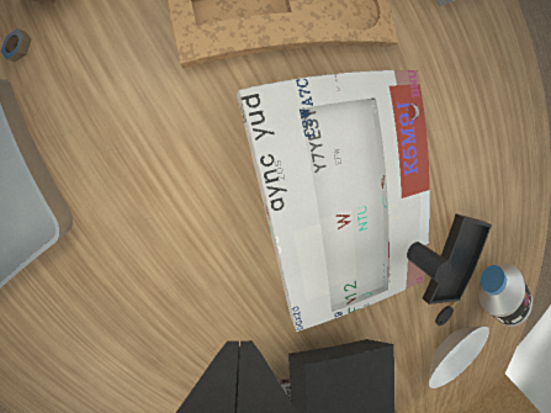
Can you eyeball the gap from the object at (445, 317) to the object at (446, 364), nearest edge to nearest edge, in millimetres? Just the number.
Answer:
31
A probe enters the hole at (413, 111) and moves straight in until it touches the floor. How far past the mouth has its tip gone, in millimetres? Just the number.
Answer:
3
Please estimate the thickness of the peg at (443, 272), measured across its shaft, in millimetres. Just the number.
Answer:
16
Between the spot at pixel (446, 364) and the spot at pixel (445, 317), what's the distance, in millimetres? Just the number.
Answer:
123
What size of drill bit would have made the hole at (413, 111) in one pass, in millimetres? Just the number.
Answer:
10
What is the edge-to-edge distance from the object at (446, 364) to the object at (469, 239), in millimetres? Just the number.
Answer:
57
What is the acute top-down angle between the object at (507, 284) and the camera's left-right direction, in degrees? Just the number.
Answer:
31
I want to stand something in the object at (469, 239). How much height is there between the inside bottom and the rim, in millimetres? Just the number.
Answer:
8
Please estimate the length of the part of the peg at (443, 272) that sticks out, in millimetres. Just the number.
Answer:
33
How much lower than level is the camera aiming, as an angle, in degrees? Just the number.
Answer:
69
